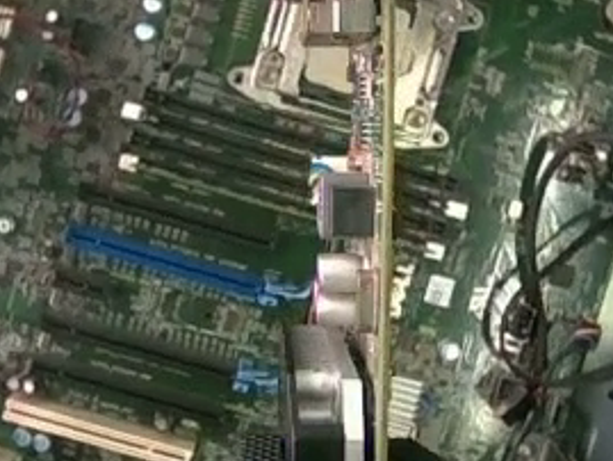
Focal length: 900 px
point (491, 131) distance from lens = 40.8 centimeters
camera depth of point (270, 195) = 40.4 centimeters
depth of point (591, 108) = 40.9 centimeters
